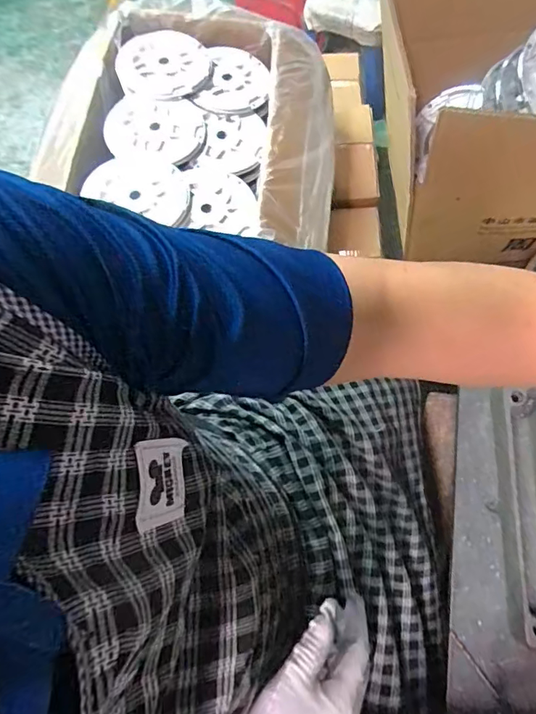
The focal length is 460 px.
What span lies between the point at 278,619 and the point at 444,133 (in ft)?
1.55

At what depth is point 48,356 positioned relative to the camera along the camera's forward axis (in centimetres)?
20.5

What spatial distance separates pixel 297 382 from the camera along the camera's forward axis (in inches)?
11.19

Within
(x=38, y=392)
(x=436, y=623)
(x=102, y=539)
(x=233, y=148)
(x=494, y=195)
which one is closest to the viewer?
(x=38, y=392)

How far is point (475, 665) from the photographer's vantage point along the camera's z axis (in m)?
0.52

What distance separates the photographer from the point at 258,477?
0.48m

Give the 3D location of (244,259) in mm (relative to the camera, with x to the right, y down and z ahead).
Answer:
(-9, -55, 257)

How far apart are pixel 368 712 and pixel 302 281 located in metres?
0.52

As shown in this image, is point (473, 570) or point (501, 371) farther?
point (473, 570)

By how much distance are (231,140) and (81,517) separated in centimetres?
63.4

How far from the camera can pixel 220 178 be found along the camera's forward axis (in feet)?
2.27

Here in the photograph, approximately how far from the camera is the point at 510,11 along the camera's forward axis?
53.0 cm

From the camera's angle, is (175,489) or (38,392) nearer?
(38,392)

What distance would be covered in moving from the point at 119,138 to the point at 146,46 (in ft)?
0.52

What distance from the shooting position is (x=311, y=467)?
0.54m

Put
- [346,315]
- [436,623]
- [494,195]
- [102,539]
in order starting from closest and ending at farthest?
[102,539] → [346,315] → [494,195] → [436,623]

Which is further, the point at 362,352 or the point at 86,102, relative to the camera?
the point at 86,102

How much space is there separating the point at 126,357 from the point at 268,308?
0.07 metres

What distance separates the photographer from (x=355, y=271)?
0.902 ft

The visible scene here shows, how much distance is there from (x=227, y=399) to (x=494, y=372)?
1.140 feet

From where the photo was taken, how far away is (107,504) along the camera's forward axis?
0.23 meters

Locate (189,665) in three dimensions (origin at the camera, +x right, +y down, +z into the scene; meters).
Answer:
(-0.042, 0.189, 0.315)

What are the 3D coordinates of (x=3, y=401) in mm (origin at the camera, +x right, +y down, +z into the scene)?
(-92, 15, 195)
